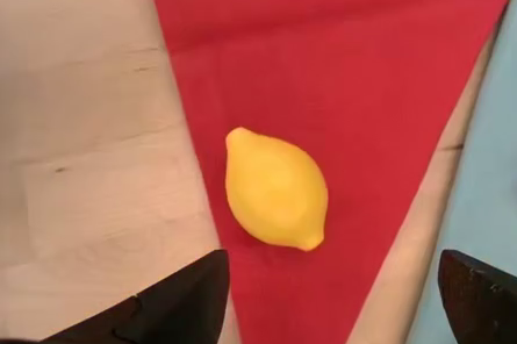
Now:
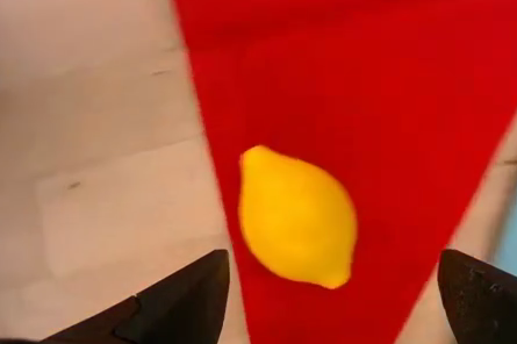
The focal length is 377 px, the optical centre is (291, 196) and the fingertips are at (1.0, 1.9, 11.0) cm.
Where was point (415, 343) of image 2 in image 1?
[379, 303]
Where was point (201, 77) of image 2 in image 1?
[182, 71]
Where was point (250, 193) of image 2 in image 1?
[233, 168]
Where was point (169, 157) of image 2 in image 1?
[152, 143]
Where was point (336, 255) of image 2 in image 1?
[311, 221]
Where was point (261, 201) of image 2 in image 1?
[244, 175]
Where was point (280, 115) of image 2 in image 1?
[255, 105]
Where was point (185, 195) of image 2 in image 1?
[168, 177]
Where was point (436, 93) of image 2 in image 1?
[387, 89]
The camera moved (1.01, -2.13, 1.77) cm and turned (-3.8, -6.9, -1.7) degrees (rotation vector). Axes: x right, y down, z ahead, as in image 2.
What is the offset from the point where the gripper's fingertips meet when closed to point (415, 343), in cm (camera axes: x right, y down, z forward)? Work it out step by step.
Match in image 1: (379, 303)
Lens distortion: small
With the camera's turn undone = (379, 303) rotated by (3.8, 6.9, 1.7) degrees = (424, 283)
Shift in y = 283 - 343 = -60 px
Pixels from centre = 283 - 196 = 87 px
Depth = (focal length × move down - pixels from centre × move ahead) / shift = (377 × (-2.13) - 87 × 1.77) / (-60) = (-803.01 - 153.99) / (-60) = -957 / (-60) = 15.9 cm
Right of the camera = (x - centre x) × depth / focal length = (415 - 291) × 15.9 / 377 = 5.2 cm
Down from the camera = (y - centre y) × depth / focal length = (343 - 196) × 15.9 / 377 = 6.2 cm
Offset = (right, down, depth) - fingertips = (5.2, 6.2, 15.9) - (1.0, 1.9, 11.0) = (4.2, 4.3, 4.9) cm
If I closed now, would that point be between the fingertips? no
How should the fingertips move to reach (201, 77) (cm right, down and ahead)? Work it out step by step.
Match in image 1: (182, 71)
Lens distortion: small
With the camera's turn undone = (182, 71) rotated by (3.8, 6.9, 1.7) degrees = (232, 44)
Shift in y = 44 - 77 = -33 px
Pixels from centre = 44 - 196 = -152 px
Depth = (focal length × move down - pixels from centre × move ahead) / shift = (377 × (-2.13) - (-152) × 1.77) / (-33) = (-803.01 - (-269.04)) / (-33) = -533.97 / (-33) = 16.2 cm
Right of the camera = (x - centre x) × depth / focal length = (201 - 291) × 16.2 / 377 = -3.9 cm
Down from the camera = (y - centre y) × depth / focal length = (77 - 196) × 16.2 / 377 = -5.1 cm
Offset = (right, down, depth) - fingertips = (-3.9, -5.1, 16.2) - (1.0, 1.9, 11.0) = (-4.9, -7.0, 5.2) cm
If I closed now, would that point be between the fingertips? no
